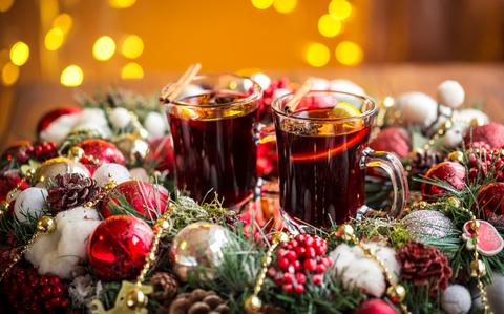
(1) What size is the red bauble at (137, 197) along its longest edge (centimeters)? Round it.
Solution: It's 5 cm long.
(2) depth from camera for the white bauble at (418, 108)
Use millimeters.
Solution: Approximately 947 mm.
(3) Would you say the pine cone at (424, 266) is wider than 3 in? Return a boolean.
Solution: False
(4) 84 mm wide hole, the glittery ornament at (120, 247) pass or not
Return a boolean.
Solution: True
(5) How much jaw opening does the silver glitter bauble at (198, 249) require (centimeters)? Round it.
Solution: That'd be about 4 cm.
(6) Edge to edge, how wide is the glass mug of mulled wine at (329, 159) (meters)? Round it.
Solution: The glass mug of mulled wine at (329, 159): about 0.09 m.
